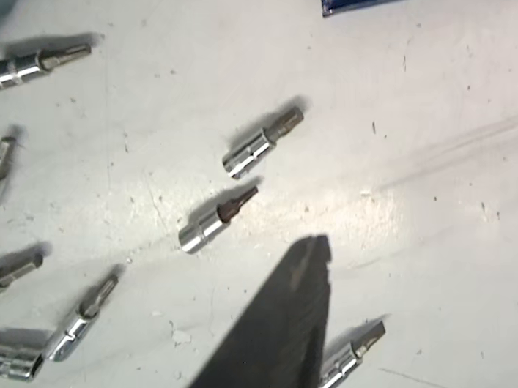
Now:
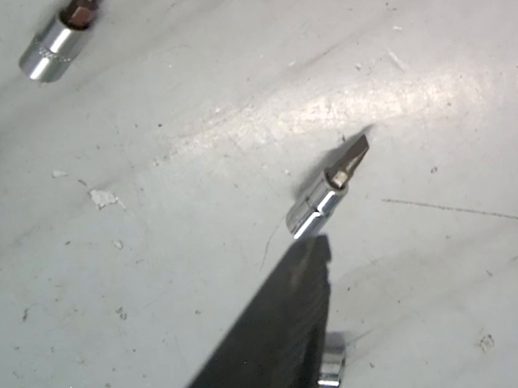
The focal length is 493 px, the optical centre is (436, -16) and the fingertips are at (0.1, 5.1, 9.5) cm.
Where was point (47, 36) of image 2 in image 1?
[204, 222]
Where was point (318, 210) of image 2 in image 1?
[341, 372]
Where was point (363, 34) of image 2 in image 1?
[400, 254]
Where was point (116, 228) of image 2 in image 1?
[181, 362]
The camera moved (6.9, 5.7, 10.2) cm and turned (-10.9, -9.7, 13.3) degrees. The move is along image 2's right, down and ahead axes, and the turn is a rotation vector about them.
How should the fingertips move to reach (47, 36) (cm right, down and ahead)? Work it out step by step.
Same point in image 1: (204, 222)
Lens distortion: small
Corrected for the turn = (204, 222) rotated by (10.9, 9.7, -13.3) degrees = (354, 138)
Shift in x = 354 - 47 = 307 px
Pixels from centre = 354 - 436 = -82 px
Depth = (focal length * move right - pixels from centre * move ahead) / shift = (493 * 6.9 - (-82) * 10.2) / 307 = (3401.7 - (-836.4)) / 307 = 4238.1 / 307 = 13.8 cm
Right of the camera = (x - centre x) * depth / focal length = (47 - 436) * 13.8 / 493 = -10.9 cm
Down from the camera = (y - centre y) * depth / focal length = (36 - (-16)) * 13.8 / 493 = 1.5 cm
Offset = (right, down, depth) - fingertips = (-10.9, 1.5, 13.8) - (0.1, 5.1, 9.5) = (-11.0, -3.6, 4.3) cm
Is that point where the fingertips would close? no
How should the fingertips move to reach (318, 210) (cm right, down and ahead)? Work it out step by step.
Same point in image 1: (341, 372)
Lens distortion: small
Corrected for the turn = (341, 372) rotated by (10.9, 9.7, -13.3) degrees = (502, 239)
Shift in x = 502 - 318 = 184 px
Pixels from centre = 502 - 436 = 66 px
Depth = (focal length * move right - pixels from centre * move ahead) / shift = (493 * 6.9 - 66 * 10.2) / 184 = (3401.7 - 673.2) / 184 = 2728.5 / 184 = 14.8 cm
Right of the camera ≈ -3.6 cm
Down from the camera ≈ 6.3 cm
Offset = (right, down, depth) - fingertips = (-3.6, 6.3, 14.8) - (0.1, 5.1, 9.5) = (-3.7, 1.2, 5.3) cm
Is that point where the fingertips would close? no
